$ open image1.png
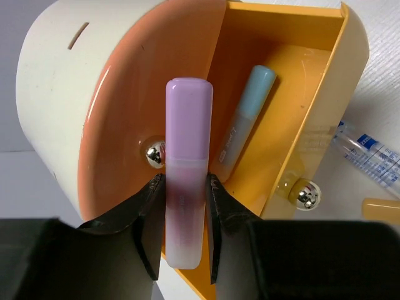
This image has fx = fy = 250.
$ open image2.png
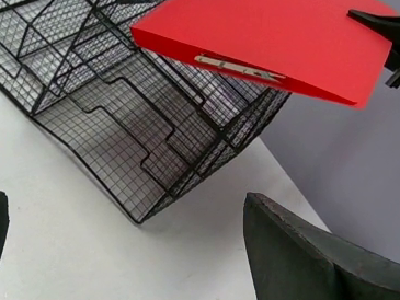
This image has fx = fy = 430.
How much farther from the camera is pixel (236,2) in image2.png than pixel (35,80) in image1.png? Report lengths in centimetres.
30 cm
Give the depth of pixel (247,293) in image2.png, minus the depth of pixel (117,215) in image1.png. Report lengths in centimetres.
56 cm
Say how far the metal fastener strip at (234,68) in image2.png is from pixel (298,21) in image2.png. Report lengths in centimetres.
13 cm
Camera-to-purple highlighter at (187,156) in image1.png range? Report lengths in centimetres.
13 cm
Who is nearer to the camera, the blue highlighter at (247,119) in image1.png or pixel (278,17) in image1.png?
pixel (278,17) in image1.png
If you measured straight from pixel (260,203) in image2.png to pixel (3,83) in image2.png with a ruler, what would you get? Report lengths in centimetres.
55 cm
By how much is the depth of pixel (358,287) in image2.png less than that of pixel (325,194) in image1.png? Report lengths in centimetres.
21 cm
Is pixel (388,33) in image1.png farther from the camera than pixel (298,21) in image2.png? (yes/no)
no
